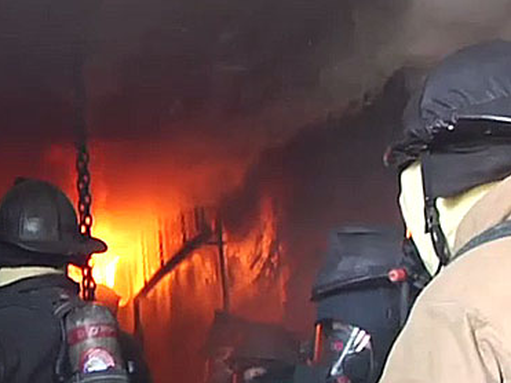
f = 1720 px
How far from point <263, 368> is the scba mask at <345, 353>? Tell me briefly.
Straight-line distance, the scba mask at <345, 353> to point <263, 368>: 28 cm.
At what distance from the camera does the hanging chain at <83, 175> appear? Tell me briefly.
Relative to the camera, the hanging chain at <83, 175> sits at a depth of 446 cm.
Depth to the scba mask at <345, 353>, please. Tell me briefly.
The scba mask at <345, 353> sits 415 cm from the camera.
